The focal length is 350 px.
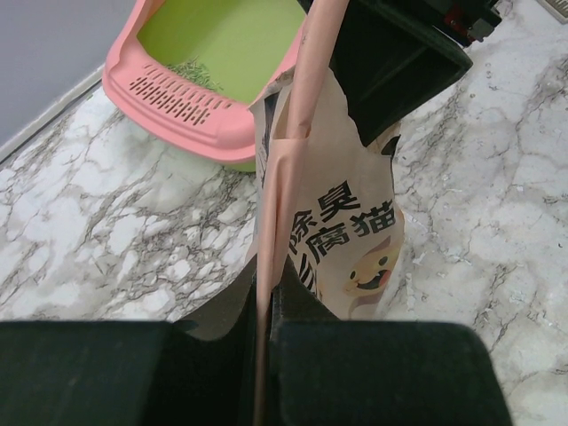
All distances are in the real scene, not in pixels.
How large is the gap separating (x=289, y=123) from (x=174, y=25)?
48.4 centimetres

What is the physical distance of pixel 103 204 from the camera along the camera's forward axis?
464 mm

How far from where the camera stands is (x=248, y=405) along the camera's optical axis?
0.068 meters

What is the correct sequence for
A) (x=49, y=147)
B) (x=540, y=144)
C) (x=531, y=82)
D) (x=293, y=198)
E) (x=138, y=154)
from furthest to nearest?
(x=49, y=147)
(x=138, y=154)
(x=531, y=82)
(x=540, y=144)
(x=293, y=198)

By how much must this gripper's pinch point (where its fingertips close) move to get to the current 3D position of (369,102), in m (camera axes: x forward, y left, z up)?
(0.026, -0.049, 0.077)

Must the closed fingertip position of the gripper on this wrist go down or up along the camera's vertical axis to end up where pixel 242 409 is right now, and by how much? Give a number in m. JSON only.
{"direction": "down", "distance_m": 0.020}

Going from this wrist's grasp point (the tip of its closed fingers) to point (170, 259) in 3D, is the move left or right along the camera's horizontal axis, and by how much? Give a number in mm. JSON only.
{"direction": "left", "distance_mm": 131}

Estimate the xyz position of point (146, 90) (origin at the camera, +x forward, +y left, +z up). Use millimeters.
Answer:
(393, 160, 144)

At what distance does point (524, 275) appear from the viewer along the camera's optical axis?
33.1cm

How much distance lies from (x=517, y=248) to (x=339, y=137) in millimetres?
297

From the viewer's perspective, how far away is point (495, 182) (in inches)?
14.51

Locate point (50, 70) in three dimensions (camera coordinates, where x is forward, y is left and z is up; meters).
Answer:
(0.532, 0.367, 0.228)

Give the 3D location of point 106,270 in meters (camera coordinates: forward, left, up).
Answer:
(0.427, 0.224, -0.065)

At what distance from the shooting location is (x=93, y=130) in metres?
0.518

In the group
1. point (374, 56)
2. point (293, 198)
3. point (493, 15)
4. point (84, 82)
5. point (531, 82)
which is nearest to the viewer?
point (293, 198)

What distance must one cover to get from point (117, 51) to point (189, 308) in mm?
314

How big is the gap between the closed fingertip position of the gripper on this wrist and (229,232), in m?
0.269

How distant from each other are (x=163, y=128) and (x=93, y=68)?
12.16 inches

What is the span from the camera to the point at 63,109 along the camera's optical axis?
55.8 centimetres

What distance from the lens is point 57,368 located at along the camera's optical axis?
0.100 ft

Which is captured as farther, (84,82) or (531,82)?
(84,82)

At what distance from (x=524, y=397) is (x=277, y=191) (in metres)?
0.329

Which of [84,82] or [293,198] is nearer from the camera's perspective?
[293,198]

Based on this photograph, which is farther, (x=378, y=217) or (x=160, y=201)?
(x=160, y=201)

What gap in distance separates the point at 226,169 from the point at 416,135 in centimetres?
23.4

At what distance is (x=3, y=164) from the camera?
532mm

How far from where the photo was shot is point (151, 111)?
379mm
